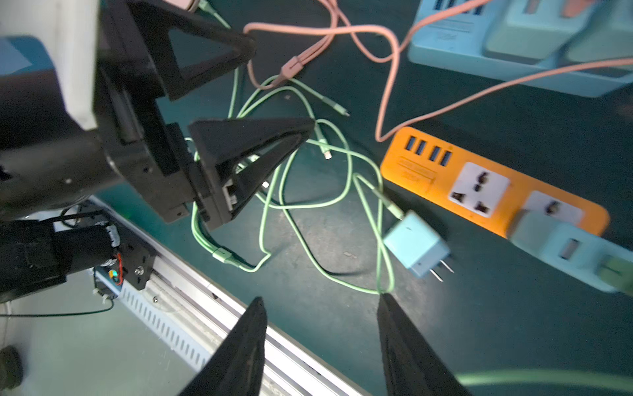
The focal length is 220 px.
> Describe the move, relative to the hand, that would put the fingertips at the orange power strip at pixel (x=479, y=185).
Relative to the jaws and in their own frame, the orange power strip at pixel (x=479, y=185) is 13.4 cm right, 0.6 cm up and 10.4 cm forward.
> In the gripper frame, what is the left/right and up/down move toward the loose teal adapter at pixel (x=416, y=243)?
The in-plane displacement from the gripper axis to the loose teal adapter at pixel (x=416, y=243) amounts to 9.1 cm right and 4.8 cm down.
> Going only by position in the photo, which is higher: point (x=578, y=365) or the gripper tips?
In the photo, the gripper tips appear higher than point (x=578, y=365).
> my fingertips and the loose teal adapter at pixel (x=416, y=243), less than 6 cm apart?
No.
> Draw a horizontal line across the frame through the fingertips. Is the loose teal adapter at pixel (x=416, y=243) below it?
No.
